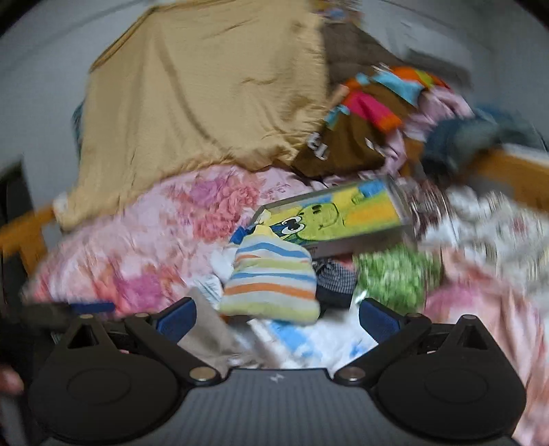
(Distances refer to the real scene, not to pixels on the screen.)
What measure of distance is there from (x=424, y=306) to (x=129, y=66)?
1511 millimetres

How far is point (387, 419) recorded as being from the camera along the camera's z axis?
0.04 m

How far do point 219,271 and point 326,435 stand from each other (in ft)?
1.38

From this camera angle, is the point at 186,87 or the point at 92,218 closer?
the point at 92,218

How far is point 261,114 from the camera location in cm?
101.6

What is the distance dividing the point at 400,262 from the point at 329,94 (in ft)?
2.48

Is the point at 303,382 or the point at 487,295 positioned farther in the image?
the point at 487,295

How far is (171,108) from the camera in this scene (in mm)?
943

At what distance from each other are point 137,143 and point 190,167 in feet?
0.99

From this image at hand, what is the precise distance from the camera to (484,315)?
219 millimetres

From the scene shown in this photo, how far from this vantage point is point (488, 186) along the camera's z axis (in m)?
0.38

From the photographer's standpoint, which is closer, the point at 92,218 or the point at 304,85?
the point at 92,218

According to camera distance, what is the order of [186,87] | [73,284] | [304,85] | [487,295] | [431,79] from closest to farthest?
[487,295] < [73,284] < [431,79] < [304,85] < [186,87]

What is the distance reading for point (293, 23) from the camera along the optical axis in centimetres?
89.0

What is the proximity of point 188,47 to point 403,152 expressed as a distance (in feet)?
3.68

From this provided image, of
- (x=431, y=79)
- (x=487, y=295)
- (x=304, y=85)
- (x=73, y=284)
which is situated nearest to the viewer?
(x=487, y=295)

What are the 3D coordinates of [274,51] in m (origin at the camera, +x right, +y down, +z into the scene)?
(-0.017, -0.908, 0.991)

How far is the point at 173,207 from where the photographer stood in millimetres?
761

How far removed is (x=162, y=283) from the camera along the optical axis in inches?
16.03

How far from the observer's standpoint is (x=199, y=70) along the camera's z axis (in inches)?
38.19

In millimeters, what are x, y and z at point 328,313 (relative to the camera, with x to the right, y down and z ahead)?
(59, 86, 282)

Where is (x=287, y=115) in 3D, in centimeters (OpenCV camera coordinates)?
(3.9, -49.9, 94.5)

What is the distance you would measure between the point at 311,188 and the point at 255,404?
79.0 cm
